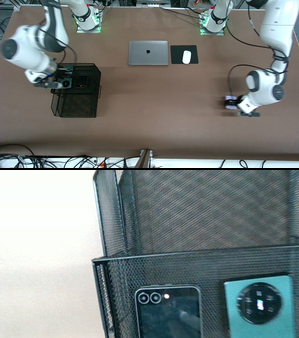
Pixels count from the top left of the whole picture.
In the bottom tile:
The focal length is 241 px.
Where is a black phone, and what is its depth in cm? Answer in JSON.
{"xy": [169, 321], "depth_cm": 26.6}
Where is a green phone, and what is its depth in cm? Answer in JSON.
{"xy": [265, 332], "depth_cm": 25.3}
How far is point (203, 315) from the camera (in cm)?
26.9
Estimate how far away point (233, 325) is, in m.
0.256
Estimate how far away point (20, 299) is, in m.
0.436
